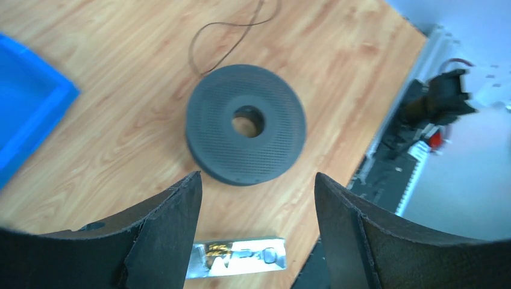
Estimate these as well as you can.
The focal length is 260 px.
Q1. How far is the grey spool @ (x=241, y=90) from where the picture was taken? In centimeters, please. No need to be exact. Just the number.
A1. 43

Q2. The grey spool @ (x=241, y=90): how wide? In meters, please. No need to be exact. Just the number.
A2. 0.20

